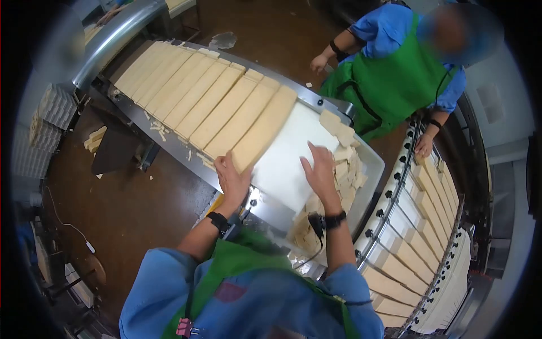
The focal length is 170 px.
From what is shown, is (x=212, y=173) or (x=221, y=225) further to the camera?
(x=212, y=173)

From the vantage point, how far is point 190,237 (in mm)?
363

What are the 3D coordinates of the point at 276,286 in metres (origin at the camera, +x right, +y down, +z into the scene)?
(0.000, 0.186, 0.248)

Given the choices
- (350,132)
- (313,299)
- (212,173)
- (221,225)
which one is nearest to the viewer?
(313,299)

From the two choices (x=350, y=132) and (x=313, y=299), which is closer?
(x=313, y=299)

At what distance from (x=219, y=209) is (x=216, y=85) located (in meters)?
0.477

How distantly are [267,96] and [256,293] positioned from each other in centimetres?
60.7

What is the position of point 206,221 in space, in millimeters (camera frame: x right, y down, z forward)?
(-181, 117, 409)

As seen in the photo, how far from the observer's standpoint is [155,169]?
141.9 cm

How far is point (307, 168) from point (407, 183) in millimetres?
596

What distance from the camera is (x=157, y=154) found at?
1.438 meters

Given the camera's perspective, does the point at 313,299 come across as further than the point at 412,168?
No

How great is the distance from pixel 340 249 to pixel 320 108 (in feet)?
1.762

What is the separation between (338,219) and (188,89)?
0.711 m

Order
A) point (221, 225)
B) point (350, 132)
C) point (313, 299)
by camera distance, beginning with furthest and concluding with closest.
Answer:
point (350, 132) → point (221, 225) → point (313, 299)

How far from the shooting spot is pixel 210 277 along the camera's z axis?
0.230 meters

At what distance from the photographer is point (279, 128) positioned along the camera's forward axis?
2.001 feet

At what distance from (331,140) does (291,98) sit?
0.225 metres

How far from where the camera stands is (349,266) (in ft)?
1.227

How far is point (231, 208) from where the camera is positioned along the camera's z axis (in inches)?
18.13

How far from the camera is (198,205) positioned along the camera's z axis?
1.473m

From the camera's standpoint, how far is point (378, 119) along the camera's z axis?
2.171 ft

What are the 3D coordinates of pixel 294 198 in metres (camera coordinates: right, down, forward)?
(0.062, 0.082, 0.598)
